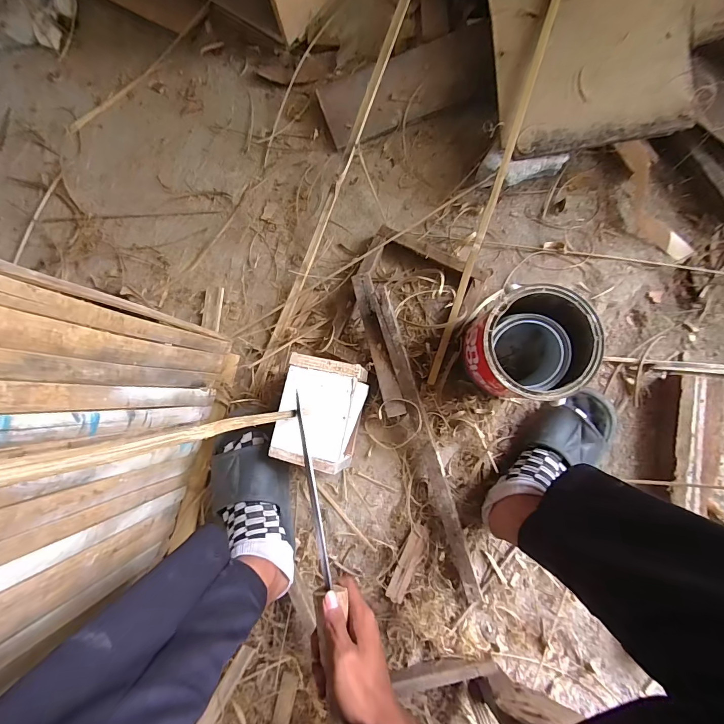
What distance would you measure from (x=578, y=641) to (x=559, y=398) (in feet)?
1.461

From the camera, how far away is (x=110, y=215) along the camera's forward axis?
0.740 meters

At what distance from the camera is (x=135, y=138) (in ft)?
2.476

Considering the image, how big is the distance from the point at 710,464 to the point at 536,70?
669 mm

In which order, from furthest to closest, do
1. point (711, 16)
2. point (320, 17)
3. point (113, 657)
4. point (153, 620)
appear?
1. point (320, 17)
2. point (711, 16)
3. point (153, 620)
4. point (113, 657)

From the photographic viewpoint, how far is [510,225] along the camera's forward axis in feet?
2.136

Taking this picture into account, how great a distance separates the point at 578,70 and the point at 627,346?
448 mm

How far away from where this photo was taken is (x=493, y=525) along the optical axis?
54.9 centimetres

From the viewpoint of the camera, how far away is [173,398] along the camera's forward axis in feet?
1.694

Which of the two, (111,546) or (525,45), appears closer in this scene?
(111,546)

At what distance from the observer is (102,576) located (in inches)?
18.51

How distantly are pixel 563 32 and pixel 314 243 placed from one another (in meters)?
0.502

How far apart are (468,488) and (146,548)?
522 millimetres

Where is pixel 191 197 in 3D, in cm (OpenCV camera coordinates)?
(-34.3, -33.2, 73.1)

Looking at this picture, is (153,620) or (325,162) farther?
(325,162)

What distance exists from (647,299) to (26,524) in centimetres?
90.1

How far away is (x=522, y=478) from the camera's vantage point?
54.3 centimetres

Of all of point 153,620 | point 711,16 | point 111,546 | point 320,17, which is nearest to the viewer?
point 153,620

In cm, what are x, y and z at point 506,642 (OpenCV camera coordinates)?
(24.0, 46.6, 60.3)

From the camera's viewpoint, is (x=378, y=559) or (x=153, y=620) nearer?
(x=153, y=620)

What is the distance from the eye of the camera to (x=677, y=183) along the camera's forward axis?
606mm

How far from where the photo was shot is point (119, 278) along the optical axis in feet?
2.358

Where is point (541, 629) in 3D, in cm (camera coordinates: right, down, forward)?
(29.7, 44.2, 60.0)
